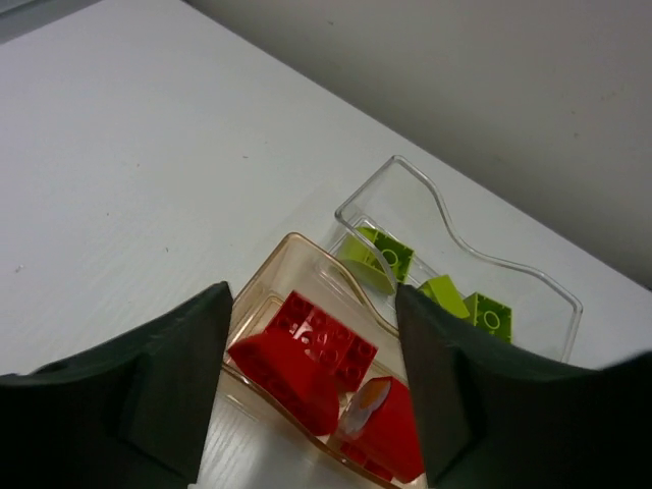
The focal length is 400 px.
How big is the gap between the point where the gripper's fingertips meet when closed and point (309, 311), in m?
0.08

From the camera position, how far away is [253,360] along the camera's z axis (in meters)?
0.20

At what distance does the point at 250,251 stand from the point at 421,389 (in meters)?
0.18

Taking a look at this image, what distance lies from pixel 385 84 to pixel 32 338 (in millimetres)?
360

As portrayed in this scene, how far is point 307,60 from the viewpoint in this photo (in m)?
0.42

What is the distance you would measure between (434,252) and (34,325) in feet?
0.89

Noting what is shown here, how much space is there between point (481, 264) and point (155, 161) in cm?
26.9

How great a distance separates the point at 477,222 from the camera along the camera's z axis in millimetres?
363

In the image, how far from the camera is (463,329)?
0.10 metres

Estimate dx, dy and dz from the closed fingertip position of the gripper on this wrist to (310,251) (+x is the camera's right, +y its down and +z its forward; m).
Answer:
(-0.004, -0.015, 0.066)

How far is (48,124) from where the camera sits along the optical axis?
0.27 meters

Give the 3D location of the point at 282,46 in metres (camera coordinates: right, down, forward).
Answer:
(-0.049, -0.208, 0.416)

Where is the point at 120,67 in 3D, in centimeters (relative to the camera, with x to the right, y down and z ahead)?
(-16.7, -14.2, 31.6)

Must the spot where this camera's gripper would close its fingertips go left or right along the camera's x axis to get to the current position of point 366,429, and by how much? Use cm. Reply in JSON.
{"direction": "right", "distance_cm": 2.3}

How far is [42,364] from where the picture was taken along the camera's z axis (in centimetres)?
20.0

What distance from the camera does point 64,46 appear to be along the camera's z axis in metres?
0.31

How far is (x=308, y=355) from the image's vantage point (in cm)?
20.8

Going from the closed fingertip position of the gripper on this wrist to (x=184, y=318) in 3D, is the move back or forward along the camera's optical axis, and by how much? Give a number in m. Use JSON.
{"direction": "back", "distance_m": 0.041}

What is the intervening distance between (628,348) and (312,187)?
30.7cm

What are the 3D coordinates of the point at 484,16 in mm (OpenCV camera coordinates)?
(129, -190, 329)

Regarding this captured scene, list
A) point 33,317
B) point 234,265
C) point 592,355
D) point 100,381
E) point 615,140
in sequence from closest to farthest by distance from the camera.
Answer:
point 100,381
point 33,317
point 234,265
point 592,355
point 615,140

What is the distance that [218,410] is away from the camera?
0.22 meters

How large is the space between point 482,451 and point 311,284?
18.6cm

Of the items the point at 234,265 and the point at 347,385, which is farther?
the point at 234,265

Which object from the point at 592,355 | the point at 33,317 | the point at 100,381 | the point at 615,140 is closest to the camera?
the point at 100,381

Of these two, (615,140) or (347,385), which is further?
(615,140)

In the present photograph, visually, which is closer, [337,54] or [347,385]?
[347,385]
